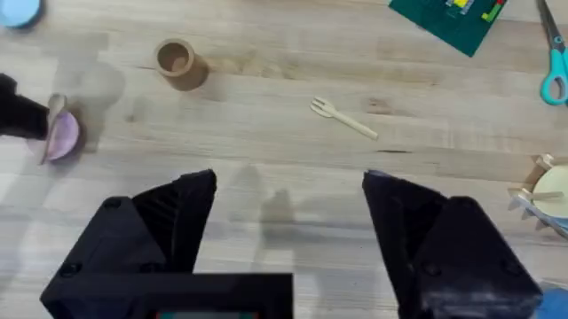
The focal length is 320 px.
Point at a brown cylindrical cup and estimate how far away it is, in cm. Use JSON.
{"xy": [182, 67], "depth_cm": 48.7}
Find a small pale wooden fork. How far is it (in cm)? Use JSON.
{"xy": [322, 106], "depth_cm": 50.4}
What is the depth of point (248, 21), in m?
0.526
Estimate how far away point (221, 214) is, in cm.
47.6
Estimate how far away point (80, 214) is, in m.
0.470
